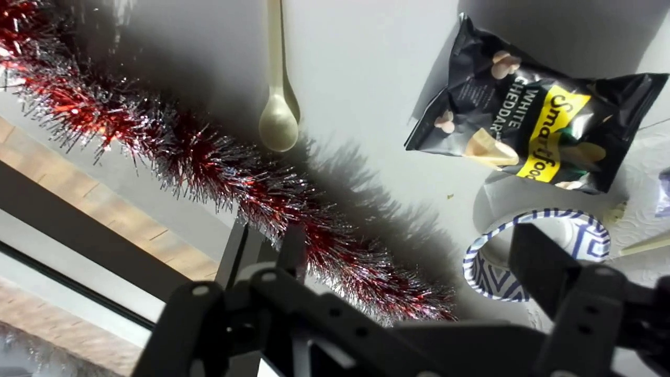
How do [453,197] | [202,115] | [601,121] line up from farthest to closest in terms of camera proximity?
[453,197] → [202,115] → [601,121]

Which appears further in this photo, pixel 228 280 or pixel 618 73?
pixel 228 280

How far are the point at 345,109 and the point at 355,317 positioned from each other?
27.2 centimetres

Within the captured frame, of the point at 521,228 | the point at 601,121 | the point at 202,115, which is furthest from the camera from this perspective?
the point at 202,115

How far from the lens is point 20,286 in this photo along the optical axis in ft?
1.491

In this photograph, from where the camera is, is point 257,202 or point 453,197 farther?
point 453,197

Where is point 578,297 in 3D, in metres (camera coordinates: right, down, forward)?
(0.060, 0.027, 0.096)

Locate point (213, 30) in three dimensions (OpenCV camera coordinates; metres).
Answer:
(-0.098, -0.126, 0.300)

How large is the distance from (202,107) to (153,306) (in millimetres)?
277

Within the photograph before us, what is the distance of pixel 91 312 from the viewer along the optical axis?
1.575ft

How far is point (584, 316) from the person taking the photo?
0.089 meters

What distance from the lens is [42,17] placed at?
0.286 metres

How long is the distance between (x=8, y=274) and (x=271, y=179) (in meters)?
0.339

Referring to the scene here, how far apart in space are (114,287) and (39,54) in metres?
0.276

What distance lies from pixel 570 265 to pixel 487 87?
0.596 feet

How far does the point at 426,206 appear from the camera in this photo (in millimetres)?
414

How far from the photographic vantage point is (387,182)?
39.4 cm

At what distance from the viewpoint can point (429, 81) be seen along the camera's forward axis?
0.325m

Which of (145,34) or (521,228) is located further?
(145,34)

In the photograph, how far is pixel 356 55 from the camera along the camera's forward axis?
1.023ft

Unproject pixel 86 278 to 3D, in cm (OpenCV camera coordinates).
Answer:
(-29.3, 10.2, 44.7)

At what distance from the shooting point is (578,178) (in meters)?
0.318

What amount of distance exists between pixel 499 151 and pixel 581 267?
19.6 cm
